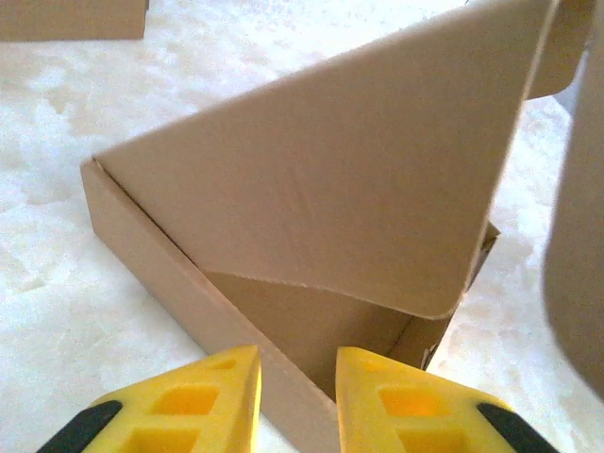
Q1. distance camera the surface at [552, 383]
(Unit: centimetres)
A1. 22.8 centimetres.

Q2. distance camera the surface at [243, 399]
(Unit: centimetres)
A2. 7.0 centimetres.

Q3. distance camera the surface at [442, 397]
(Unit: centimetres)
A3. 6.7 centimetres.

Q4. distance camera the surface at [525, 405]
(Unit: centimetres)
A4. 21.3 centimetres.

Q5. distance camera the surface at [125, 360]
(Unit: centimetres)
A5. 15.5 centimetres.

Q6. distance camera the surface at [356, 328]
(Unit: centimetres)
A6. 20.2 centimetres.

